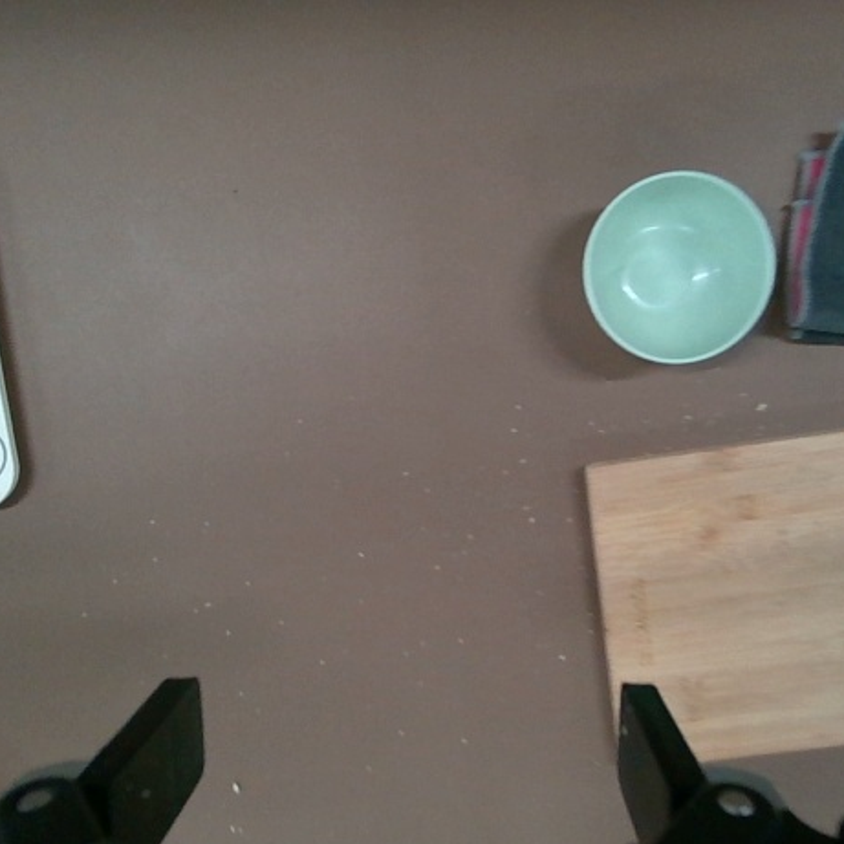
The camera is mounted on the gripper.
sideways move to the wooden cutting board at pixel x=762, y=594 - 23.2cm to the right.
end effector aim correction toward the green bowl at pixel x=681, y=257 - 16.4cm to the right; 14.9cm up.
the wooden cutting board ahead of fingertips along the approach axis - 34.1cm.
the green bowl approach depth from fingertips - 34.0cm.
